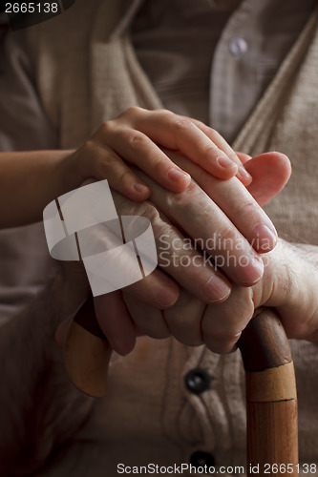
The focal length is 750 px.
Calculate the distance from the wooden cane located at (259, 384) to the surface at (229, 224). Answer: ~8.6 centimetres
Check: the wooden cane nearer than 85 centimetres to camera? Reply YES or NO. Answer: YES
Estimate how far from the lens the surface at (229, 224) is. Answer: The surface at (229, 224) sits about 40.4 centimetres away.
